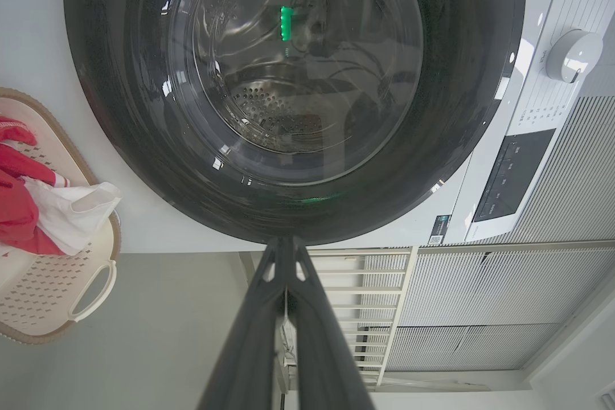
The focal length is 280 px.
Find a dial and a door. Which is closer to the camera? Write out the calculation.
Dial: at (574, 54), depth ≈ 30.6 cm
Door: at (136, 142), depth ≈ 36.9 cm
Compare the depths: 30.6 < 36.9
Answer: dial
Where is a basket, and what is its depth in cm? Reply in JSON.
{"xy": [6, 296], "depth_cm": 40.6}
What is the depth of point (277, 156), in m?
0.43
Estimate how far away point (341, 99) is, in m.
0.38
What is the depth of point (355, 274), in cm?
196.7
